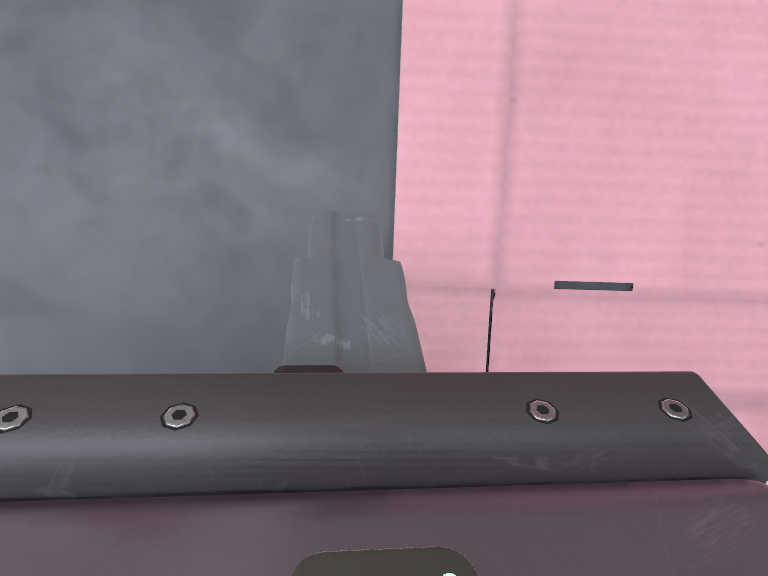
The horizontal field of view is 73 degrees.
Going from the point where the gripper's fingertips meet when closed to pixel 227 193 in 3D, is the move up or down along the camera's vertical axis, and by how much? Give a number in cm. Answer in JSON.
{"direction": "up", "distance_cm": 2.5}

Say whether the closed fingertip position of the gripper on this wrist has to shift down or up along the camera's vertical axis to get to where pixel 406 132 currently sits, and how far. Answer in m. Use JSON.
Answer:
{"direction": "up", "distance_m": 0.051}

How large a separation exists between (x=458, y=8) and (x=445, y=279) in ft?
0.37

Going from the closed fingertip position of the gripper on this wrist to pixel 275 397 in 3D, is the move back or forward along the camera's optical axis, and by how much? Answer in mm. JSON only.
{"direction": "back", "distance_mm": 90}

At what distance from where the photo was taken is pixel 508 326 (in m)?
0.23

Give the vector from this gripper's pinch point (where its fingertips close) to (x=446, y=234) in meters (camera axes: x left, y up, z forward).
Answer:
(-0.040, 0.008, 0.064)

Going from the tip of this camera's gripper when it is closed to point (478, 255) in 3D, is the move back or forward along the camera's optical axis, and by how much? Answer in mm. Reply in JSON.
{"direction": "forward", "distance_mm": 67}

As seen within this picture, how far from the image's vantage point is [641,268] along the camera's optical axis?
0.771ft

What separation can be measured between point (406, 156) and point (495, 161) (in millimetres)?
39

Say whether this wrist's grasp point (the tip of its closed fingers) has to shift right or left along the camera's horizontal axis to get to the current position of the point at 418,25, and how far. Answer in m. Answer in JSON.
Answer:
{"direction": "right", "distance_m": 0.027}

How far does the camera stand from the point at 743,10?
0.726ft

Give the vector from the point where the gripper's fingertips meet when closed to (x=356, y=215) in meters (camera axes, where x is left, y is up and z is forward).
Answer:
(-0.005, 0.006, -0.009)

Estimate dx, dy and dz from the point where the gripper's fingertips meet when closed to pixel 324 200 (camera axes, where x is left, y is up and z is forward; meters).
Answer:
(0.013, 0.023, 0.061)

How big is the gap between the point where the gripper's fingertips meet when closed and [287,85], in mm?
92

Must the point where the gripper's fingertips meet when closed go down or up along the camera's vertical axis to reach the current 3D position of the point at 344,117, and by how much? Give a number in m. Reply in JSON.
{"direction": "up", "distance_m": 0.057}

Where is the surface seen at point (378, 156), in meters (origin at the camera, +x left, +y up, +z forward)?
(0.002, 0.057, 0.222)

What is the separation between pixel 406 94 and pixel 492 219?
6.5 centimetres

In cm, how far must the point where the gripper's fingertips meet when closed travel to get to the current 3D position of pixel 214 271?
8.8

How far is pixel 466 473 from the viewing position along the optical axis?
65mm

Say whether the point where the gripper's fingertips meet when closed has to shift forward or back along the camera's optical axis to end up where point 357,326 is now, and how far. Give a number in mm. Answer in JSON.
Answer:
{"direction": "back", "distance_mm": 53}
